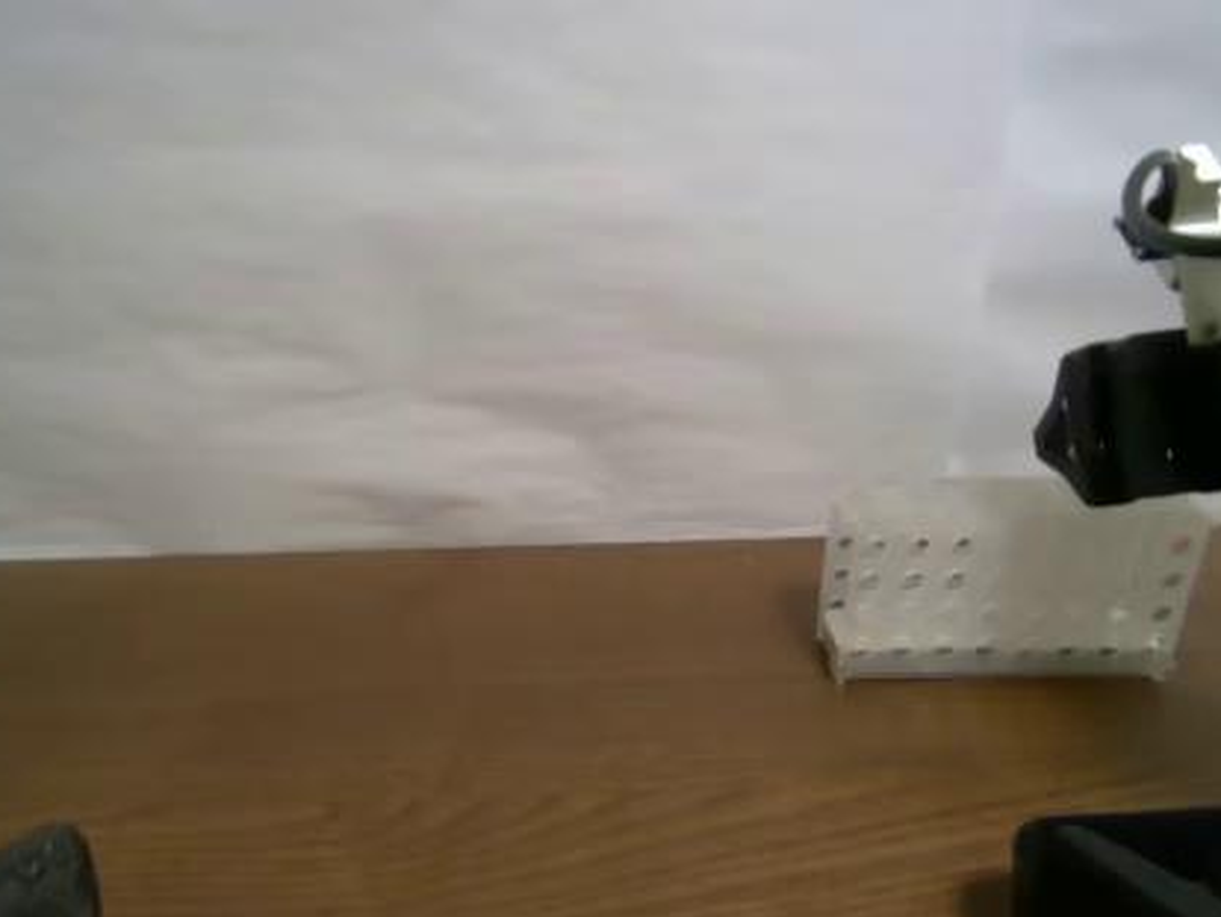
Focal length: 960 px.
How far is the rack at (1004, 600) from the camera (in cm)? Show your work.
Physical size ≈ 18.5 cm
Edge pixels: (821, 580), (1195, 580)
Apparent size = 1195 - 821 = 374 px
Depth = focal length × physical size / apparent size = 960 × 18.5 / 374 = 47.5 cm
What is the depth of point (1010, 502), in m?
0.484
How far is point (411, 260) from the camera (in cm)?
58.4
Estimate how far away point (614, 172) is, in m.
0.567
